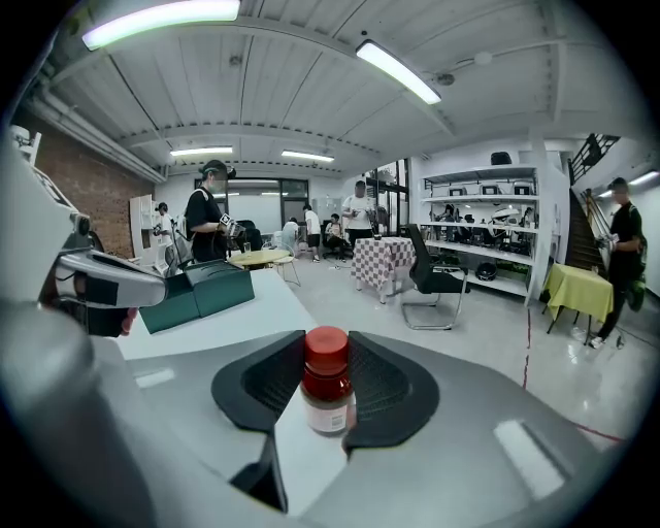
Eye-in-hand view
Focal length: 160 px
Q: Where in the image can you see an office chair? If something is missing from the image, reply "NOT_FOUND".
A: column 429, row 277
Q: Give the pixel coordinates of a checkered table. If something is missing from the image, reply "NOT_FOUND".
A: column 381, row 257
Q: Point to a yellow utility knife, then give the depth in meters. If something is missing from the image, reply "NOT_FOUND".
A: NOT_FOUND
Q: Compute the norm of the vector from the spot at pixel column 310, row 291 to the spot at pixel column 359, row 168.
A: about 4.02 m
